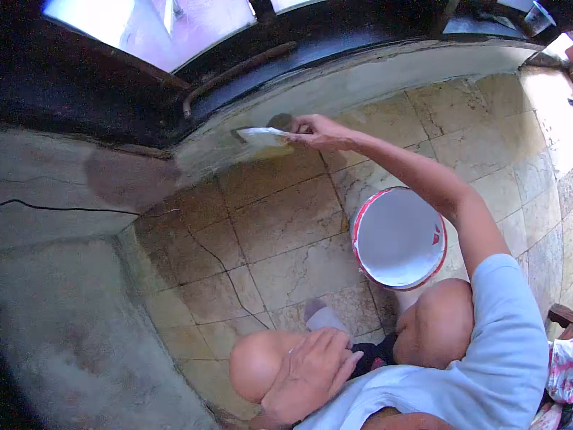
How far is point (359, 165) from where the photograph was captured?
0.528 metres

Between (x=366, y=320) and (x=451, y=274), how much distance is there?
0.942ft

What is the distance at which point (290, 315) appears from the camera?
1.901 feet

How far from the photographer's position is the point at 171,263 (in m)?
0.648

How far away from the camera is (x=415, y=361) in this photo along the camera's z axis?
0.181m

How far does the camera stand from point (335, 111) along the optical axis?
48.3 cm

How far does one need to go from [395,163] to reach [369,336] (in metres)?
0.490

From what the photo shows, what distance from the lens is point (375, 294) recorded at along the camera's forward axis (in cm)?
52.8

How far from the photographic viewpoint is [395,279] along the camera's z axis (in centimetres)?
35.8

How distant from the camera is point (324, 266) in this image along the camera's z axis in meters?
0.558

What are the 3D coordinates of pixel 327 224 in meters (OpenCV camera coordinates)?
(0.103, 0.025, 0.554)

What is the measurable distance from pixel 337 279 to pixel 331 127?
15.13 inches

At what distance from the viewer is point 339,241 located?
1.805 ft

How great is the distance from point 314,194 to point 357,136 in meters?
0.245

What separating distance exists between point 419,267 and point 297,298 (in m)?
0.332

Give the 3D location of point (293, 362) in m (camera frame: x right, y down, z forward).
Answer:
(0.004, 0.169, 0.213)

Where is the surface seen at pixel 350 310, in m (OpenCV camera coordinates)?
(0.168, 0.262, 0.540)
